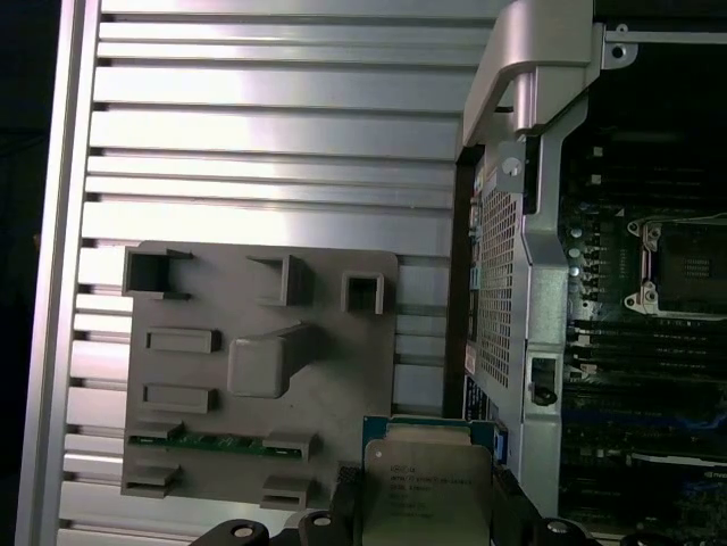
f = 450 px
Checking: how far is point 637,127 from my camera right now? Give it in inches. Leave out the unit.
12.4
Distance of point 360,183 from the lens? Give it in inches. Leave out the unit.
14.4
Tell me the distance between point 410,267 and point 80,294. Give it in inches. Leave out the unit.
11.2
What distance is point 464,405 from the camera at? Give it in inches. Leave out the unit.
13.2
